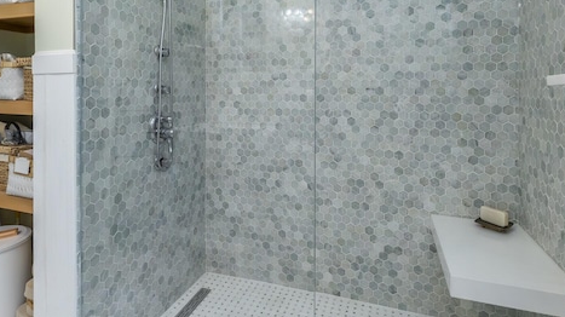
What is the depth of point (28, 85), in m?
1.744
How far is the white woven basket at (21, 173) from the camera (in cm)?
173.7
